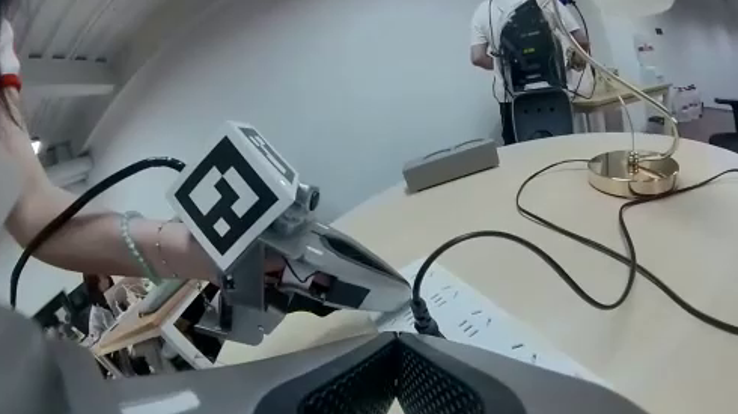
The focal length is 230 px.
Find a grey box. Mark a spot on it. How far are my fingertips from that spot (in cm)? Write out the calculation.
Where the fingertips would meet: at (390, 334), depth ≈ 10.7 cm
Grey box: at (473, 155), depth ≈ 49.6 cm
Ahead = object depth - fingertip depth = 49.6 - 10.7 = 38.9 cm
Right of the fingertips ≈ 16.6 cm
Down from the fingertips ≈ -21.8 cm
Straight-line distance = √(ahead² + right² + down²) = √(38.9² + 16.6² + (-21.8)²) = 47.6 cm
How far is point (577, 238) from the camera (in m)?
0.216
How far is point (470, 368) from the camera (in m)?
0.069
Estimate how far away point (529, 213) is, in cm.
29.0
